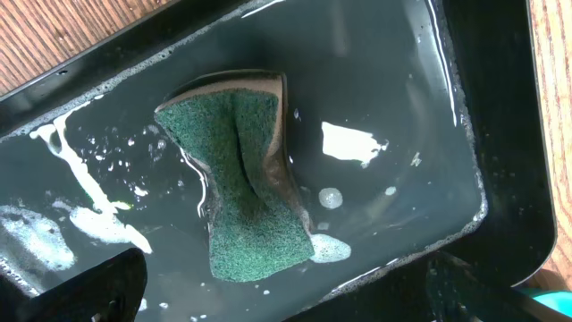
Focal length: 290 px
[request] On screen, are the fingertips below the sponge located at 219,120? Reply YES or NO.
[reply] YES
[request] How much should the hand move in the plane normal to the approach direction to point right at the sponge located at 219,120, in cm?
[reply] 2.5cm left; 3.8cm up
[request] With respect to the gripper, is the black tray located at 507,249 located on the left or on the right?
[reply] right
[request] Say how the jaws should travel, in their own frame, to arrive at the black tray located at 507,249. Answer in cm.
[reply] 12.5cm right; 4.3cm down; 5.4cm forward
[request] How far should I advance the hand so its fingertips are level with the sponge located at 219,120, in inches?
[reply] around 1.3in
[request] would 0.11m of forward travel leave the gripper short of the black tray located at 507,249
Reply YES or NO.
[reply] NO
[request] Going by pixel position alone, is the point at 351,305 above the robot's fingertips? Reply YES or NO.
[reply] NO
